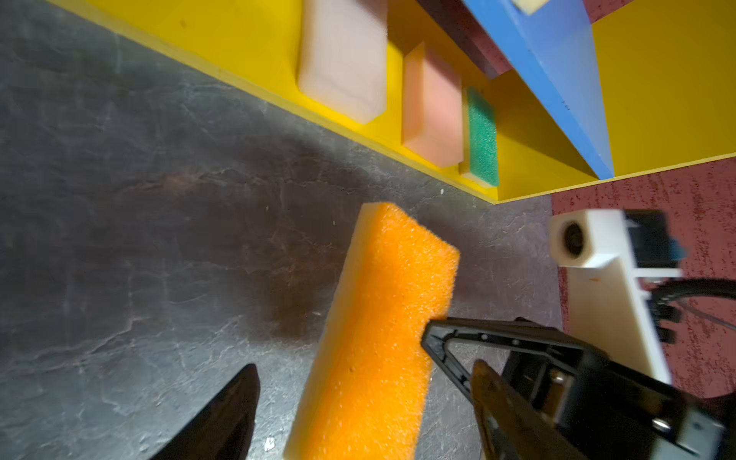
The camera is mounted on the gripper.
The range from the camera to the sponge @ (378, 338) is 12.6 centimeters.
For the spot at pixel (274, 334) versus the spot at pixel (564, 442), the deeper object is the spot at pixel (274, 334).
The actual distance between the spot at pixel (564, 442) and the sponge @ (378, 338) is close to 7.7 centimeters.
